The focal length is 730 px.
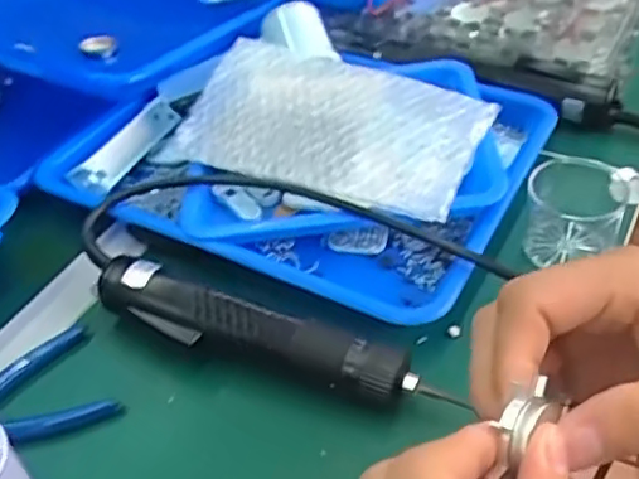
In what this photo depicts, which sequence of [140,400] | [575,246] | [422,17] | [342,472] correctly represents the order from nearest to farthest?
[342,472] → [140,400] → [575,246] → [422,17]

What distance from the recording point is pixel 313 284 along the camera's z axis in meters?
0.46

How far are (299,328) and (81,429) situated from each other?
140 millimetres

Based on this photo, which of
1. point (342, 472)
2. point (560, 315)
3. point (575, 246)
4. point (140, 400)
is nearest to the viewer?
point (560, 315)

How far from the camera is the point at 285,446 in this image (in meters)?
0.40

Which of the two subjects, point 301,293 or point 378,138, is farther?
point 378,138

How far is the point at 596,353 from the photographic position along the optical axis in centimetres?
29.3

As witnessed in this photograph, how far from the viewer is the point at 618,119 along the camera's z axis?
1.852 ft

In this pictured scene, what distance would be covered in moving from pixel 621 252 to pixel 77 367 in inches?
13.04

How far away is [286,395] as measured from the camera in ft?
1.37

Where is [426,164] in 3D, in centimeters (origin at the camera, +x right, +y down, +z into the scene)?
(7.2, -5.0, 49.0)

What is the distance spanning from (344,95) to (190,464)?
0.28 meters

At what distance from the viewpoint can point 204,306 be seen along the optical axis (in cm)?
43.7

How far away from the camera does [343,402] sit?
1.333ft

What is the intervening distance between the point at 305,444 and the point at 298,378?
3.7 cm

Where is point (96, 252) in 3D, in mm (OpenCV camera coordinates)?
(-148, 9, 490)

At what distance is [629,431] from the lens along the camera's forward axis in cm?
24.6

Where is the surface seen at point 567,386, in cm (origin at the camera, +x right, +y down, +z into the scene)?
(10.6, 6.2, 31.1)

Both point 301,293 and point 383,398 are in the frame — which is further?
point 301,293

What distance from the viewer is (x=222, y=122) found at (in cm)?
55.1

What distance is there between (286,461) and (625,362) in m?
0.19

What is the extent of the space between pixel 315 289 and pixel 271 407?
0.258ft

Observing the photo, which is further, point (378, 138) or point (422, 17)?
point (422, 17)
